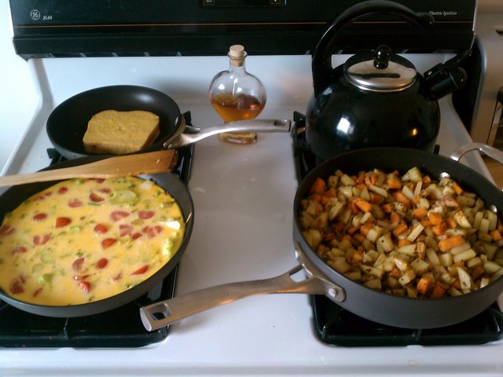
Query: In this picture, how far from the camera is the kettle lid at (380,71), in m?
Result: 1.115 metres
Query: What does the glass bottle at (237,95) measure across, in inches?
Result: 3.6 inches
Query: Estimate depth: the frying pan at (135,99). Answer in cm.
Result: 130.4 centimetres
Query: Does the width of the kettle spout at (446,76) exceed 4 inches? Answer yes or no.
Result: no
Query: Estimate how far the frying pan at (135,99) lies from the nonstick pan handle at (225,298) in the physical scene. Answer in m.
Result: 0.481 metres
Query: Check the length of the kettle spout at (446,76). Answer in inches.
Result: 3.2 inches
